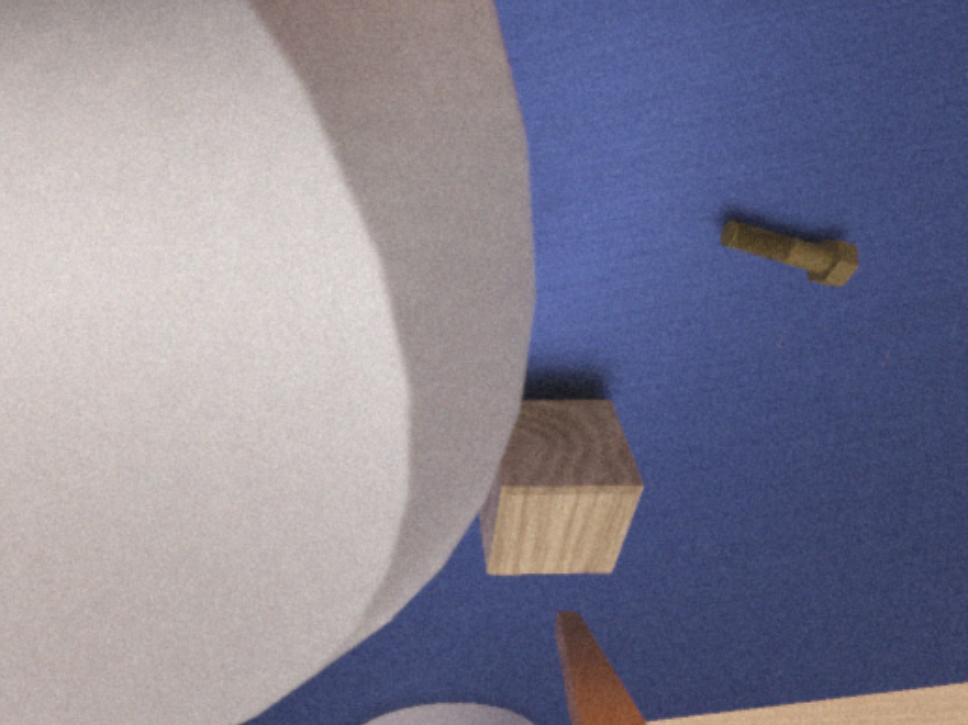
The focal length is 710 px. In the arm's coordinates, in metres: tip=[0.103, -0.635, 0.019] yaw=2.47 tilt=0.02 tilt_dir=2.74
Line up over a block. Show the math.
Block: at (561, 490)
Going straight down, the gripper lands at: (356, 357)
Gap right in the picture: about 0.049 m
Gap up in the picture: about -0.015 m
Picture right, in the arm's axes = (cos(yaw), sin(yaw)) = (cos(2.47), sin(2.47)) = (-0.783, 0.622)
Picture up, in the arm's axes = (-sin(yaw), cos(yaw)) = (-0.622, -0.783)
Move = gap right * picture right + gap up * picture up = 0.049 * (-0.783, 0.622) + (-0.015) * (-0.622, -0.783) = (-0.029, 0.042) m
Target = tip + move = (0.103, -0.635) + (-0.029, 0.042) = (0.074, -0.593) m
Distance to move = sqrt((-0.029)^2 + 0.042^2) = 0.051 m
Lined up already (within 0.02 m)? 0.051 >= 0.02, so no
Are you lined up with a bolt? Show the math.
Bolt: at (813, 256)
Going straight down, the gripper lands at: (356, 357)
Gap right in the picture: about 0.105 m
Gap up in the picture: about 0.032 m
Picture right, in the arm's axes = (cos(yaw), sin(yaw)) = (cos(2.47), sin(2.47)) = (-0.783, 0.622)
Picture up, in the arm's axes = (-sin(yaw), cos(yaw)) = (-0.622, -0.783)
Move = gap right * picture right + gap up * picture up = 0.105 * (-0.783, 0.622) + 0.032 * (-0.622, -0.783) = (-0.102, 0.040) m
Target = tip + move = (0.103, -0.635) + (-0.102, 0.040) = (0.001, -0.595) m
Distance to move = sqrt((-0.102)^2 + 0.040^2) = 0.110 m
Lined up (within 0.02 m)? 0.110 >= 0.02, so no
